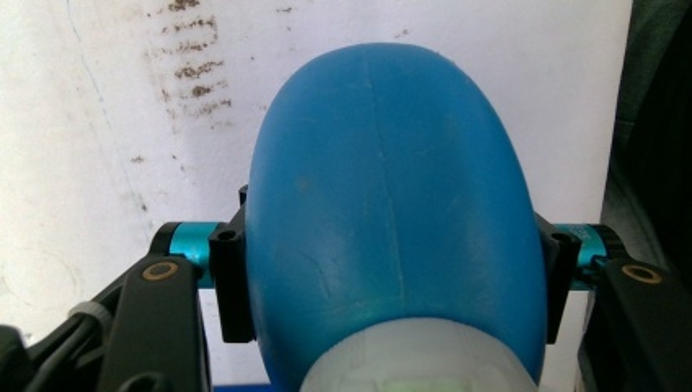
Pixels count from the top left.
point [660, 288] depth from viewpoint (inches):
3
depth at point [74, 219] (inches):
9
distance between point [106, 182] and the bottle at [392, 188] (inches):
9
